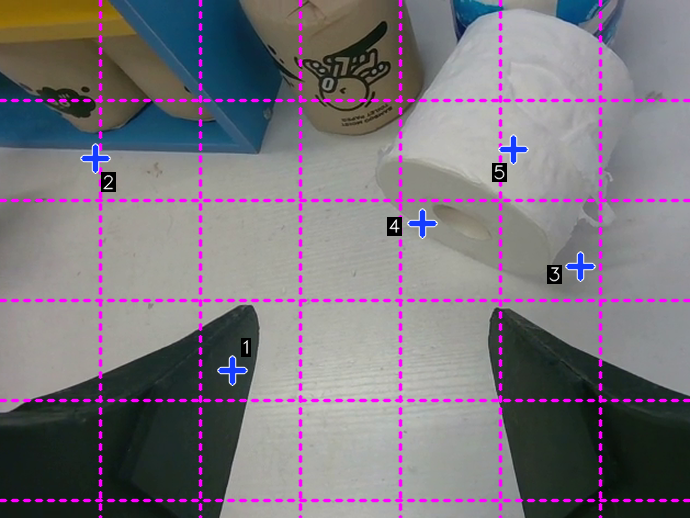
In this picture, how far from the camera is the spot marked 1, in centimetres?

Approx. 12.7 cm.

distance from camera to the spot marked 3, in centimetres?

Approx. 28.5 cm.

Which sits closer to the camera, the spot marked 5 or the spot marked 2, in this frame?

The spot marked 5.

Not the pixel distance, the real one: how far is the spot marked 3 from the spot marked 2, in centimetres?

Approx. 43.0 cm.

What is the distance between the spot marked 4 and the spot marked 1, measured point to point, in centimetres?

Approx. 19.9 cm.

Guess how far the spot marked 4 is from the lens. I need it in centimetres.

Approx. 30.2 cm.

